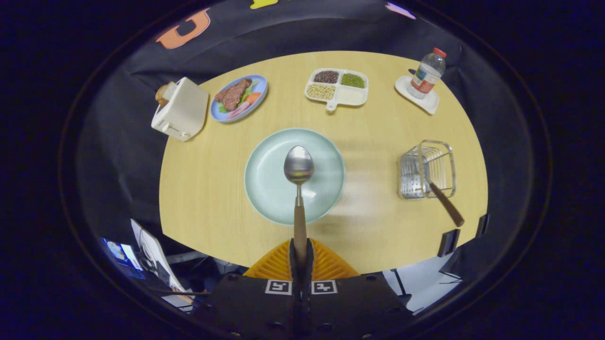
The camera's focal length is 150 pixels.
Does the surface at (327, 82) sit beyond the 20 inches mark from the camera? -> No.
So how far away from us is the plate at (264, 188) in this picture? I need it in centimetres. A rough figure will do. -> I'd estimate 31 centimetres.
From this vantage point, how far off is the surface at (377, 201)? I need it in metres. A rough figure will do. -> The camera is 0.27 metres from the surface at (377, 201).
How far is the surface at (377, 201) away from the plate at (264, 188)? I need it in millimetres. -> I get 234 millimetres.
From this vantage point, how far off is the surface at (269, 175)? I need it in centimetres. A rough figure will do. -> The depth is 32 centimetres.
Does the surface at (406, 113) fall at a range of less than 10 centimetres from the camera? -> No.
